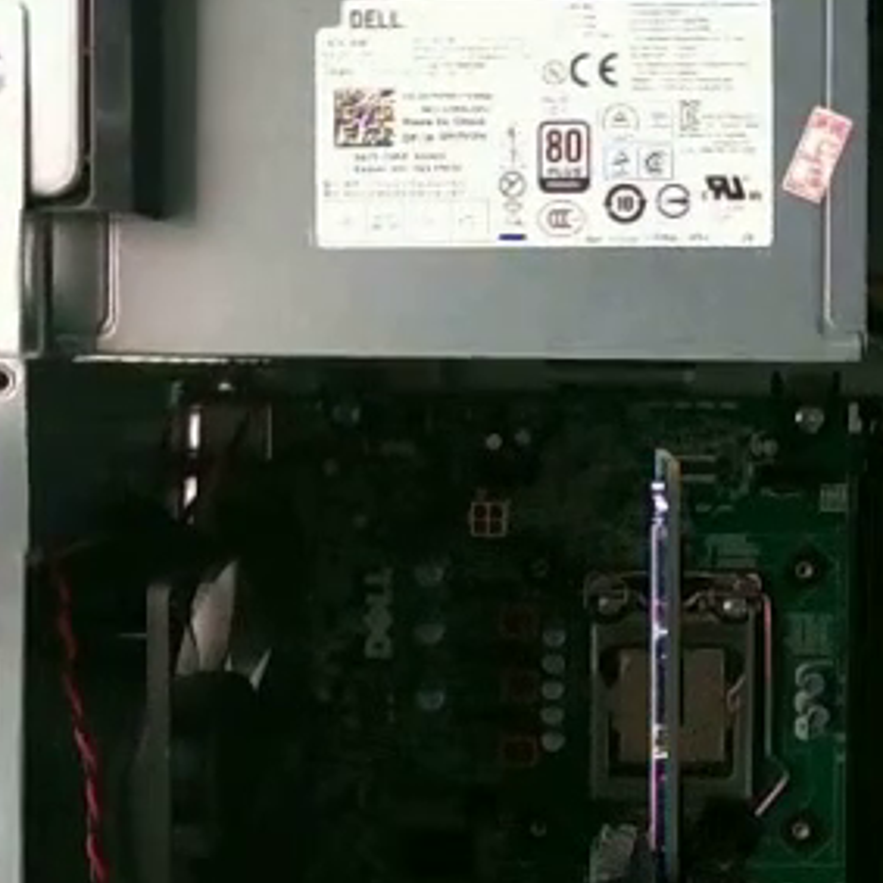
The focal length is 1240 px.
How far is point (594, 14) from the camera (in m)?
0.209
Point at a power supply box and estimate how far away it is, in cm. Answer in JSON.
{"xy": [475, 120], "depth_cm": 21.0}
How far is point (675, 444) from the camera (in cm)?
35.3
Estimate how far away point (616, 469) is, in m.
0.353
